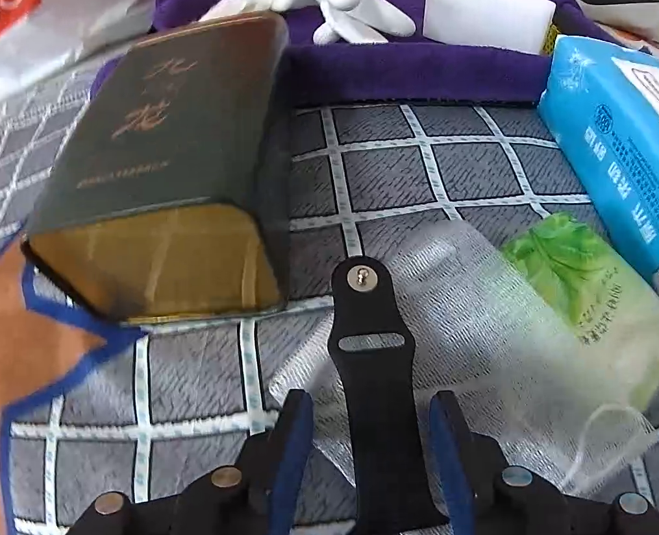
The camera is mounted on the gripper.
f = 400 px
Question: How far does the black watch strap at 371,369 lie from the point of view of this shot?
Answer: approx. 12.0 cm

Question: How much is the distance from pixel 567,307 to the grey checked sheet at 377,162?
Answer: approx. 10.5 cm

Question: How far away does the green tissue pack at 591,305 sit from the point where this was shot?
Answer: approx. 11.0 cm

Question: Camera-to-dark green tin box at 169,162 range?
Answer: approx. 9.8 cm

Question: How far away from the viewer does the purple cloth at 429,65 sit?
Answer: approx. 18.1 cm

